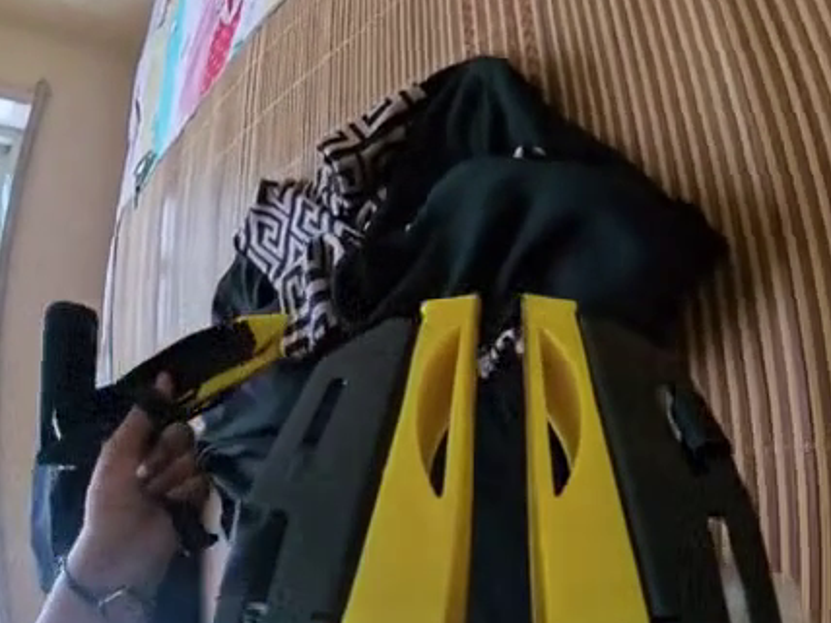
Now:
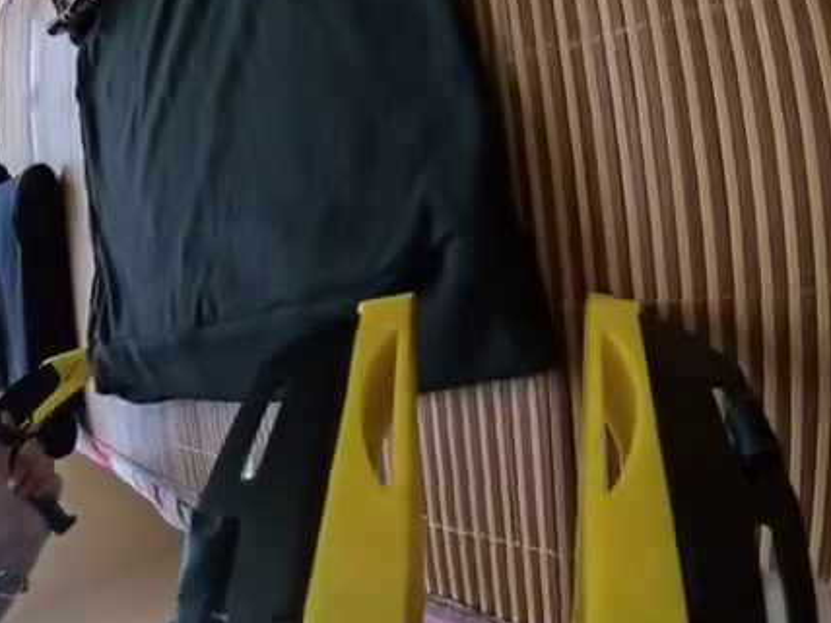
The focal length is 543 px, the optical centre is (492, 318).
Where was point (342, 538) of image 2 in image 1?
moved
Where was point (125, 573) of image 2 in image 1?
out of view
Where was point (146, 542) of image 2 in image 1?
out of view
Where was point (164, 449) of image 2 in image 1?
out of view
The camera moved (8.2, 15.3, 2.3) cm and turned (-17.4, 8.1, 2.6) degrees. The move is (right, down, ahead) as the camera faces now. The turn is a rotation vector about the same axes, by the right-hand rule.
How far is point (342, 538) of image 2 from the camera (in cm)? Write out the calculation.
In image 1: it moved, so can't triangulate
Depth ≈ 7.0 cm
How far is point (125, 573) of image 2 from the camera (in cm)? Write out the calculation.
In image 1: out of view, so can't triangulate
Depth ≈ 129.3 cm
